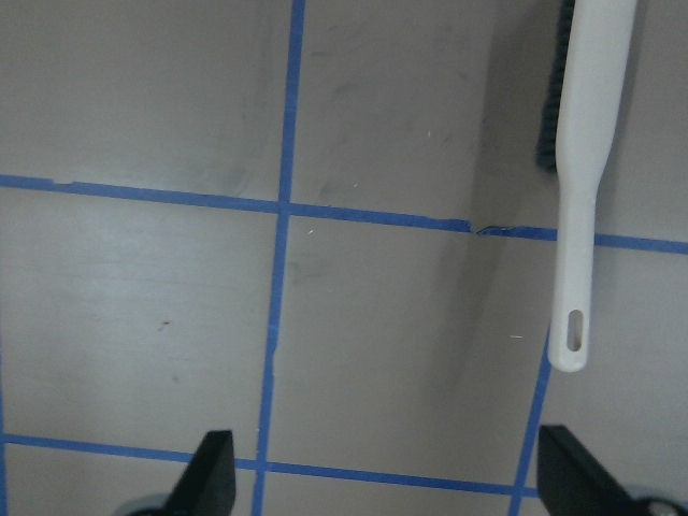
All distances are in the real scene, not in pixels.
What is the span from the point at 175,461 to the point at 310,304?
200 mm

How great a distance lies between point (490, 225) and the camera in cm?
40.8

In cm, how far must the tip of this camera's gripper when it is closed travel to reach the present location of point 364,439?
31.3

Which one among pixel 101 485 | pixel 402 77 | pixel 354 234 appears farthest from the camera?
pixel 101 485

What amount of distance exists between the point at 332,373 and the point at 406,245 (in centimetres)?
13.2

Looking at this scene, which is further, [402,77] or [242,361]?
[242,361]

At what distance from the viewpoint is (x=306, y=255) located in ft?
1.364

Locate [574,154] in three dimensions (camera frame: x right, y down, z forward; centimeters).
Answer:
(15.4, -6.9, 34.1)

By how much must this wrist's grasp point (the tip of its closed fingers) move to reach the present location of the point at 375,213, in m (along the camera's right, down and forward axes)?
(0.010, -0.094, 0.248)

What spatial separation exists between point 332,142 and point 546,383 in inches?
11.01

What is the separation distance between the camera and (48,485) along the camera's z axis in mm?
469

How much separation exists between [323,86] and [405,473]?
35.0 centimetres

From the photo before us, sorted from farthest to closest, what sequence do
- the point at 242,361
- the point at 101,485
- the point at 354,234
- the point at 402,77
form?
the point at 101,485, the point at 242,361, the point at 354,234, the point at 402,77

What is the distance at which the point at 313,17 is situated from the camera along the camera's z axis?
37.5cm

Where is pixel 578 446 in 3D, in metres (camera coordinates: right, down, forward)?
(0.060, 0.050, 0.130)

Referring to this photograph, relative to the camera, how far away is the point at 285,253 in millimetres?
415

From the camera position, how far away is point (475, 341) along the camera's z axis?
0.431 metres

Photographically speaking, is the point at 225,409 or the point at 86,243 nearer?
the point at 86,243

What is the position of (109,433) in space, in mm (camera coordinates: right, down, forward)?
(-222, 165, 455)

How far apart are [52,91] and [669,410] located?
1.924ft

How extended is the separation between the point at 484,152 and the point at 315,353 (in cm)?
22.0

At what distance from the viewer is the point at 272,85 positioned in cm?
38.6

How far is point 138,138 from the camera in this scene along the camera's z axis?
0.396 meters

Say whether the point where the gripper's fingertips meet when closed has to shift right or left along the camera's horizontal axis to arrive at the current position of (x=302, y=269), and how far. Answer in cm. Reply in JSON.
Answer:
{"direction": "left", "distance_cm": 5.1}

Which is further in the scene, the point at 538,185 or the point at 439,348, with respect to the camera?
the point at 439,348

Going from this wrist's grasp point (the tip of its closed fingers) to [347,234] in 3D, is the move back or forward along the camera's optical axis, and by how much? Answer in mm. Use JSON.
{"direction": "forward", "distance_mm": 252}

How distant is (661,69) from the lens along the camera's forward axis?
0.379 meters
